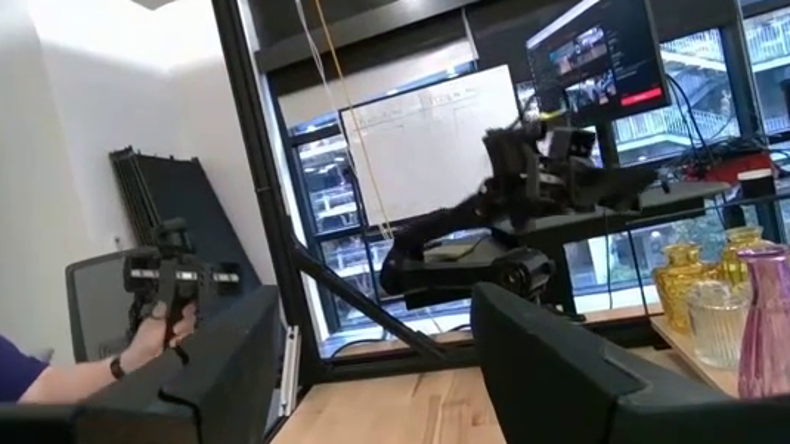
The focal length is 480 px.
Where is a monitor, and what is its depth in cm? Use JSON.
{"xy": [597, 68], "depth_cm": 119.4}
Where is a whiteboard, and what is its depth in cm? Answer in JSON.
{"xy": [423, 162], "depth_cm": 329.8}
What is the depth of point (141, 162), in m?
3.13
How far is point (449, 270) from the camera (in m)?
0.81
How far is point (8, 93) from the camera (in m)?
2.85
